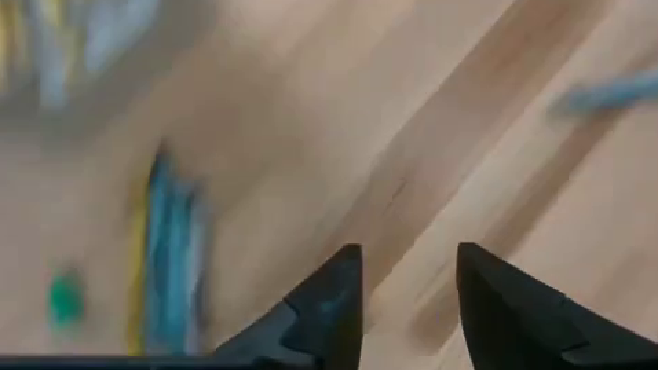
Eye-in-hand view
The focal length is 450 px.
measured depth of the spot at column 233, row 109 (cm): 23
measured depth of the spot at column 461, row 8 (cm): 24
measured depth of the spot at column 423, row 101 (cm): 23
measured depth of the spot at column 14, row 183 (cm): 22
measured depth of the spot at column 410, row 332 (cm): 22
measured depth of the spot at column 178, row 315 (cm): 21
